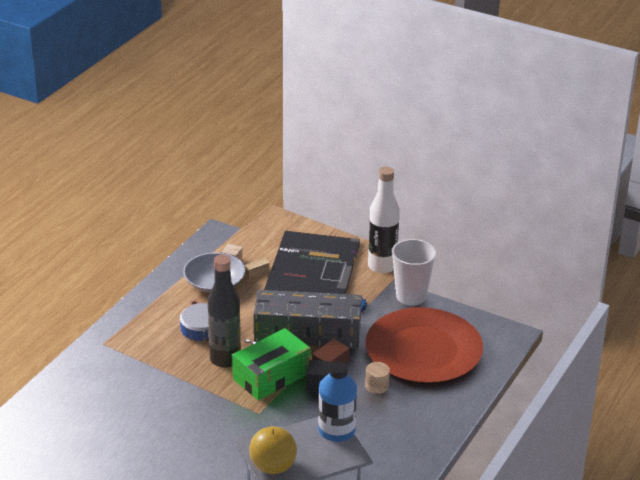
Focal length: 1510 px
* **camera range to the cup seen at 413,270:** 2.96 m.
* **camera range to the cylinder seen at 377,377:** 2.78 m.
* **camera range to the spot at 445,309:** 3.02 m.
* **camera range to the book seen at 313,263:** 3.12 m.
